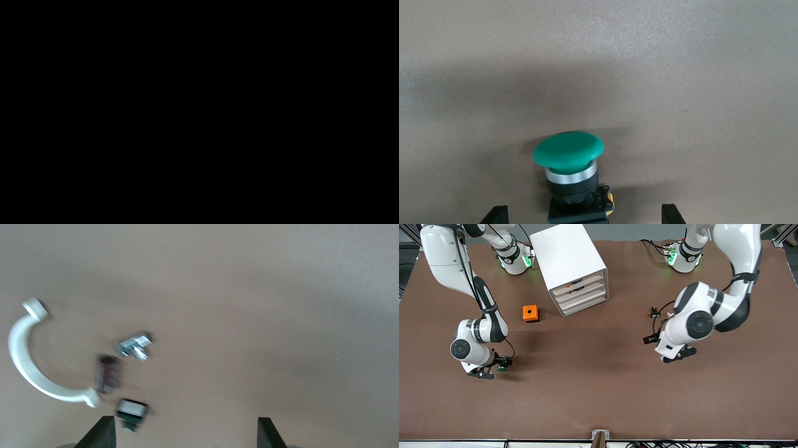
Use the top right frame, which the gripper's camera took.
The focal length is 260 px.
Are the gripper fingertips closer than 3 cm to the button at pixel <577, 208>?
yes

